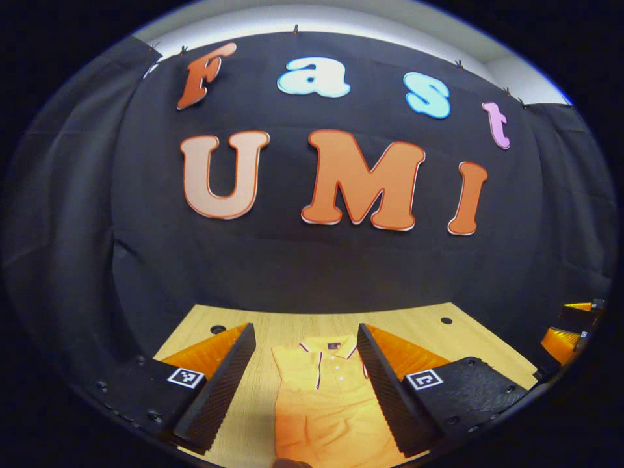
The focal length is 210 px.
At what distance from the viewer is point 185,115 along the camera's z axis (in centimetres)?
53.8

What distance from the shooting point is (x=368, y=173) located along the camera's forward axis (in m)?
0.59

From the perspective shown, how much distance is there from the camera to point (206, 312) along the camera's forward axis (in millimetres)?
686

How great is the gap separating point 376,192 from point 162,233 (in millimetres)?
756

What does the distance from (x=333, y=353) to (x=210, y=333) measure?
40.3 cm

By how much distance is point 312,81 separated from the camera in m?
0.53

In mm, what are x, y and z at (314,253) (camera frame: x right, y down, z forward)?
(8, 74, 678)

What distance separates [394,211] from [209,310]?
2.618ft

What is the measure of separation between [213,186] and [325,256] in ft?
1.49

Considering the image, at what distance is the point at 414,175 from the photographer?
1.948 ft

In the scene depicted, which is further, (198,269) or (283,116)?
(198,269)

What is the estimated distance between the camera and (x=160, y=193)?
58.9 centimetres

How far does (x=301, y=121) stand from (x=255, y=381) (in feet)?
2.77

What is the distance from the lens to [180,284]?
2.220 feet

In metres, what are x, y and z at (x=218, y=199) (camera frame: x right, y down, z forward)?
(-0.304, -0.129, 0.618)

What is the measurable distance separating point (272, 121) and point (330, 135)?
190 mm

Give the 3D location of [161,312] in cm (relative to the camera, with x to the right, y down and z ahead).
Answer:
(-62.4, 36.8, 64.0)

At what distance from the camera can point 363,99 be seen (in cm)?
53.8

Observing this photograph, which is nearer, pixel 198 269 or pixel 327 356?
pixel 327 356

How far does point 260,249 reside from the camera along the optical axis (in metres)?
0.67
